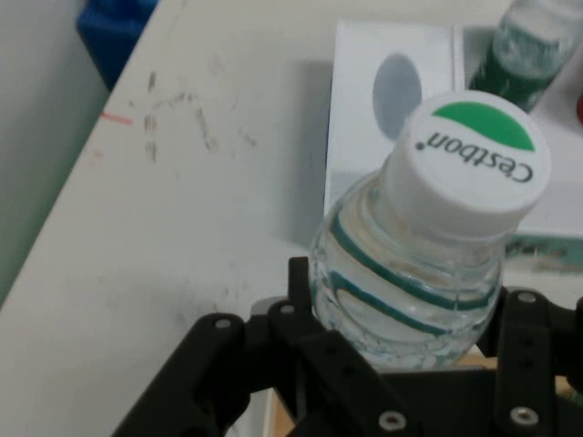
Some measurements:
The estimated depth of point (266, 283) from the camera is 48 cm.
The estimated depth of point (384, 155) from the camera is 43 cm.
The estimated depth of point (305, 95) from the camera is 56 cm.
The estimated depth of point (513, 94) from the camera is 44 cm.
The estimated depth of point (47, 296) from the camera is 48 cm.
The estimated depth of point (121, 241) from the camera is 50 cm.
